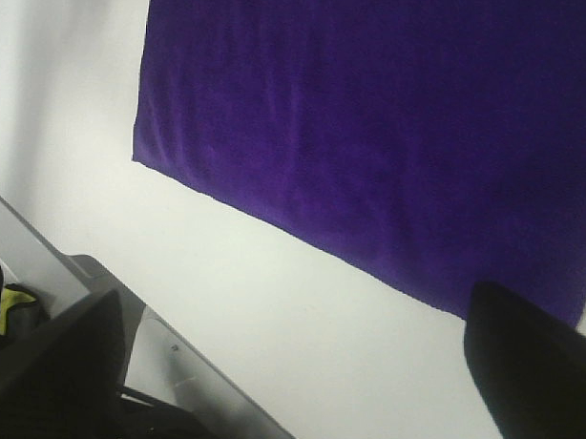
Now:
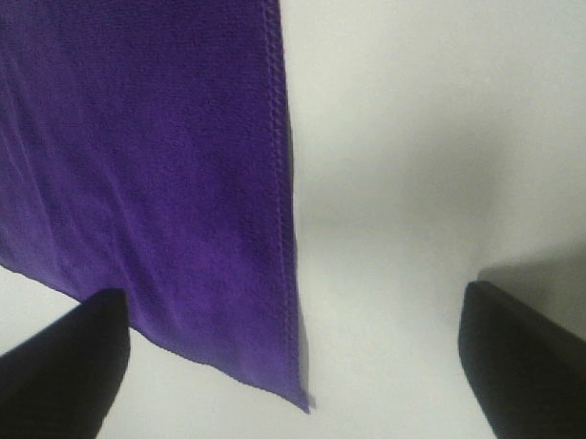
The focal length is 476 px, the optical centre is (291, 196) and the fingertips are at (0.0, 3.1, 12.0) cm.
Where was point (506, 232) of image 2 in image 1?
out of view
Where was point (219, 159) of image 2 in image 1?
[555, 151]
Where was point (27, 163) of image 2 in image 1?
[291, 103]
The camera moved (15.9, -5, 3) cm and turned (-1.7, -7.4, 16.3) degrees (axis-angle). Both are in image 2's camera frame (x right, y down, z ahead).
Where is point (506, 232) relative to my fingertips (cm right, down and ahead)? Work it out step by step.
Match in image 1: out of view, so can't triangulate
Depth ≈ 11.1 cm
Right of the camera = (x - centre x) · depth / focal length = (506 - 291) · 11.1 / 476 = 5.0 cm
Down from the camera = (y - centre y) · depth / focal length = (232 - 196) · 11.1 / 476 = 0.8 cm
Offset = (right, down, depth) - fingertips = (5.0, 0.8, 11.1) - (0.0, 3.1, 12.0) = (5.0, -2.3, -0.9) cm
If I closed now, would that point be between the fingertips? no
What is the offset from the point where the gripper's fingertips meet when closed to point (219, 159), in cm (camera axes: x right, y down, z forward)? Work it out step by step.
Match in image 1: (555, 151)
Lens distortion: small
Without the rotation = (555, 151) rotated by (1.7, 7.4, -16.3) degrees = (615, 44)
Parallax in x = 615 - 219 = 396 px
Pixels from centre = 615 - 291 = 324 px
Depth = (focal length · move right - pixels from centre · move ahead) / parallax = (476 · 15.9 - 324 · 3) / 396 = (7568.4 - 972) / 396 = 6596.4 / 396 = 16.7 cm
Right of the camera = (x - centre x) · depth / focal length = (219 - 291) · 16.7 / 476 = -2.5 cm
Down from the camera = (y - centre y) · depth / focal length = (159 - 196) · 16.7 / 476 = -1.3 cm
Offset = (right, down, depth) - fingertips = (-2.5, -1.3, 16.7) - (0.0, 3.1, 12.0) = (-2.5, -4.4, 4.7) cm
If I closed now, would that point be between the fingertips? no
